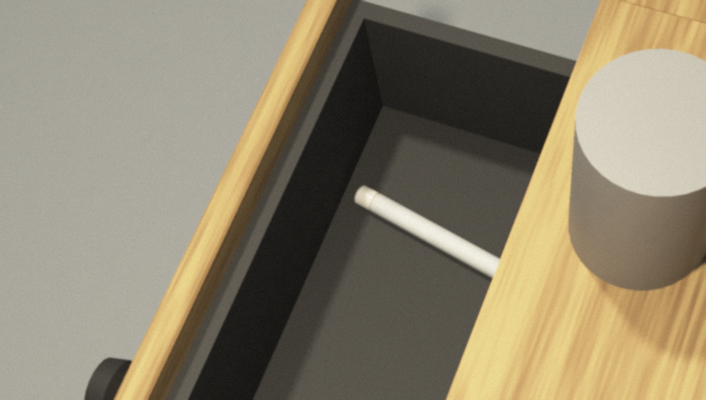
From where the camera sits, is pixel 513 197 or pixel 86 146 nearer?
pixel 513 197

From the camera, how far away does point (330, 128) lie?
0.545m

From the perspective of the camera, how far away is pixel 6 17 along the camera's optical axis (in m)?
0.976

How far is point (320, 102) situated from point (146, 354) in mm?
129

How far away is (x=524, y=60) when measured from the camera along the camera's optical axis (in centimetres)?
52.3

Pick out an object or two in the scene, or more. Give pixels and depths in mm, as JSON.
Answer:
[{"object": "pen", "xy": [427, 231], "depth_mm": 573}]

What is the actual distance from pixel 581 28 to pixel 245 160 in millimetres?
470

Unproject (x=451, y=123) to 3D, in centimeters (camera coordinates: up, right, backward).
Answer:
(3.6, 4.7, -60.0)

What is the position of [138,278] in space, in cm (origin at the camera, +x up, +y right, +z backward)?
(-5.4, -14.7, -87.2)

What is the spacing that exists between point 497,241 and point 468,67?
83 mm

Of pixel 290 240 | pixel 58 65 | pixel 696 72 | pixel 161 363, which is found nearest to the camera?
pixel 696 72

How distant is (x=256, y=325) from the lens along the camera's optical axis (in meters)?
0.533

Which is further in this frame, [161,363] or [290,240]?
[290,240]

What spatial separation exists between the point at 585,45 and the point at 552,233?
0.257 ft

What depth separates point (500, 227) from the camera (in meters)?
0.579

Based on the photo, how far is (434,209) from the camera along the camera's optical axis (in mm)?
587

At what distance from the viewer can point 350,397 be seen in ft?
1.822

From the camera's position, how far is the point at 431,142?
1.973 ft
